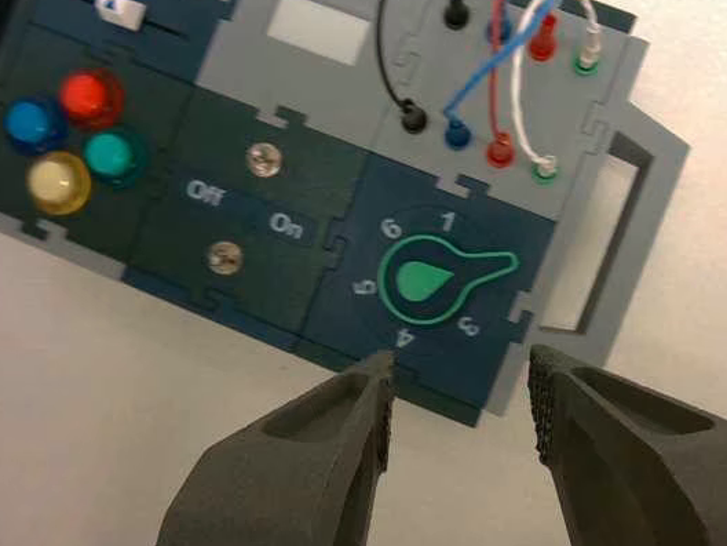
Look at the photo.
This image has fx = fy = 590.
What is the depth value of pixel (236, 139)? Reply in plain English.
I'd estimate 12.3 in.
Which is the far one, pixel (284, 430) or the green knob at (433, 279)? Reply in plain English.
The green knob at (433, 279) is further.
What distance is pixel (41, 353) from the camera at? Reply in plain English.
Roughly 16.7 in from the viewpoint.
Depth comparison between pixel (617, 162) and pixel (355, 116): which is farther? Reply in plain English.
That's pixel (617, 162).
Please tell me the depth of pixel (252, 135) as seen from the camera. Reply in plain English.
12.2 in from the camera.
The green knob at (433, 279) is how far from pixel (252, 135)? Reply in plain English.
Best guess: 4.8 in.
